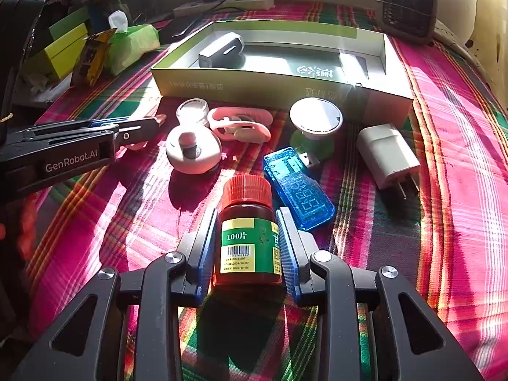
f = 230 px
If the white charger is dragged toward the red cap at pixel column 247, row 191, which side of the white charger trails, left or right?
right
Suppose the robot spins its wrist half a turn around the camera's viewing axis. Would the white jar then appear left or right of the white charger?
right
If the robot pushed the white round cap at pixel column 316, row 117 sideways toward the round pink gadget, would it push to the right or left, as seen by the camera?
left
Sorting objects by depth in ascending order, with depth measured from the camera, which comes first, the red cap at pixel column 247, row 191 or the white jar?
the red cap
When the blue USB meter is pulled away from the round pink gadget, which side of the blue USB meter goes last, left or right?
left
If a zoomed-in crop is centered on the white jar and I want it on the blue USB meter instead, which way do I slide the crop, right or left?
right
